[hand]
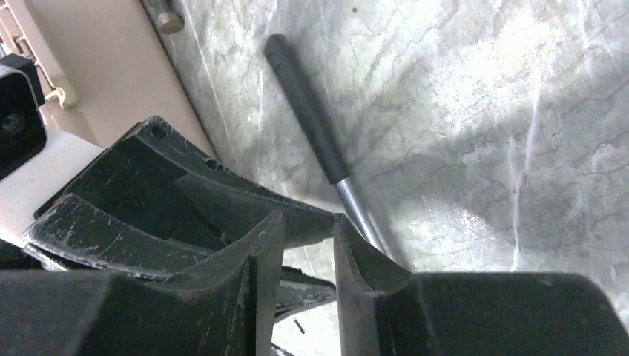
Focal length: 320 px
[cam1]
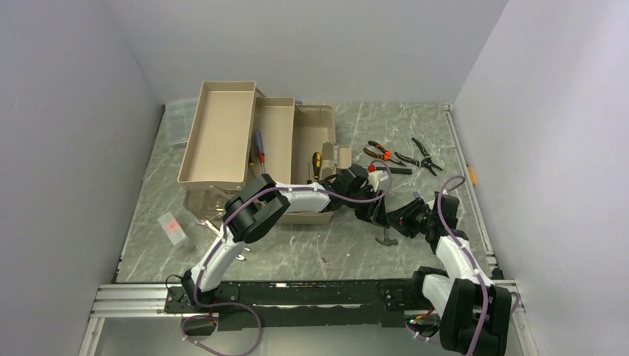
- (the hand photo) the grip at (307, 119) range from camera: 171 millimetres
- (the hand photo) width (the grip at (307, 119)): 14 millimetres
